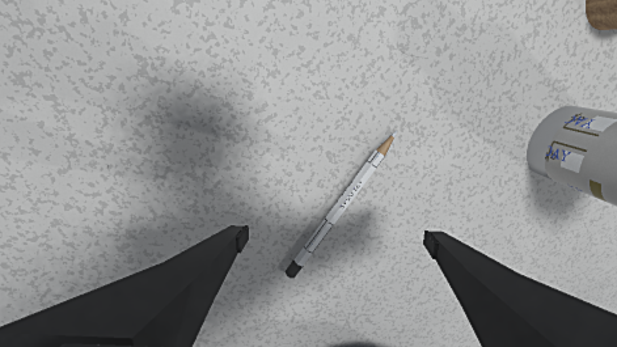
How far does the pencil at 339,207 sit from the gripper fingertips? Close to 5.2 centimeters.
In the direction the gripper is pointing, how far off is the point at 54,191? Looks like 1.4 centimeters.
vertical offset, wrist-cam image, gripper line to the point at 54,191 The point at 54,191 is 1.5 centimeters up.
